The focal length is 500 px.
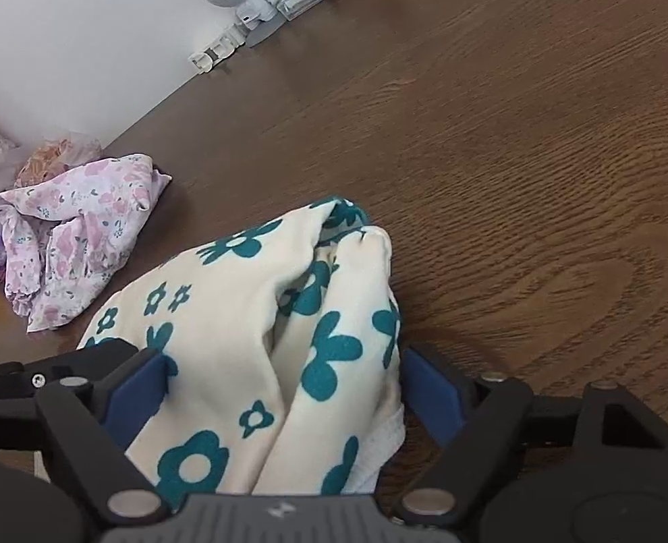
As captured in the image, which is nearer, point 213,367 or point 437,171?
point 213,367

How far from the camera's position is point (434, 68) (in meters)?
0.283

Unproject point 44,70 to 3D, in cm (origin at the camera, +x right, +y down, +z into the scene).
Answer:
(-51.7, -35.9, 74.3)

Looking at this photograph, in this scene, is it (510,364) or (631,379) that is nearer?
(631,379)

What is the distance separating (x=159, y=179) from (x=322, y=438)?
0.386m

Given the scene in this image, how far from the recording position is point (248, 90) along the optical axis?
1.595 feet

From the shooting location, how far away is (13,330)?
0.530m

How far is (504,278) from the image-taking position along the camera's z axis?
6.64 inches

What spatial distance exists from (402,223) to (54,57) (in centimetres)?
79.6

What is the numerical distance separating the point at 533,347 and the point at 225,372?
0.303 ft

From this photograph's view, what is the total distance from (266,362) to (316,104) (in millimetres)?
271

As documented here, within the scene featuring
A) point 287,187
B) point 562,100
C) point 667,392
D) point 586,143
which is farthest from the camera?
point 287,187

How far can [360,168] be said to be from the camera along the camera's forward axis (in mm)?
267

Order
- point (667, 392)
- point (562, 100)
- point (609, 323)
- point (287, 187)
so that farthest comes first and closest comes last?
1. point (287, 187)
2. point (562, 100)
3. point (609, 323)
4. point (667, 392)

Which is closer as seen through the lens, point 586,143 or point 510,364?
point 510,364

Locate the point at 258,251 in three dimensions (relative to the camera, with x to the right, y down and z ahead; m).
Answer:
(-0.023, -0.006, 0.153)

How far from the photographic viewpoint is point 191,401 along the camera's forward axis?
0.136 metres

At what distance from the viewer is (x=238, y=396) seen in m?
0.129

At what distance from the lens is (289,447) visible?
11.2 cm

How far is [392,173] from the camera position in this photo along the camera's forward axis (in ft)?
0.809

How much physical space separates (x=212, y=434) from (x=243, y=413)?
12 millimetres

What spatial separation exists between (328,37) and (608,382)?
40.8 cm

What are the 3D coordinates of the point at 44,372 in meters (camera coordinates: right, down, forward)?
(-0.105, 0.039, 0.160)
